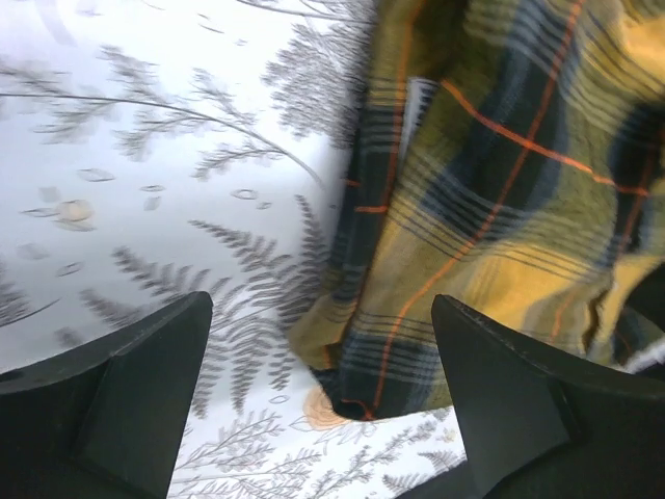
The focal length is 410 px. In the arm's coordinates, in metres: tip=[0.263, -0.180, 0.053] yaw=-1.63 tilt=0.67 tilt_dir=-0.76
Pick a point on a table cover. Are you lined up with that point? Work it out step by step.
Table cover: pixel (125, 157)
Spot straight below the gripper: (283, 266)
Offset right in the picture ≈ -0.055 m
Offset up in the picture ≈ 0.052 m
Picture right, in the arm's axes = (cos(yaw), sin(yaw)) = (cos(-1.63), sin(-1.63)) = (-0.059, -0.998)
Picture up, in the arm's axes = (-sin(yaw), cos(yaw)) = (0.998, -0.059)
Move = offset right × picture right + offset up × picture up = -0.055 × (-0.059, -0.998) + 0.052 × (0.998, -0.059) = (0.055, 0.052) m
Goal = tip + move = (0.263, -0.180) + (0.055, 0.052) = (0.318, -0.128) m
Length of the move = √(0.055² + 0.052²) = 0.076 m
Lined up (within 0.02 m)? 0.076 ≥ 0.02, so no
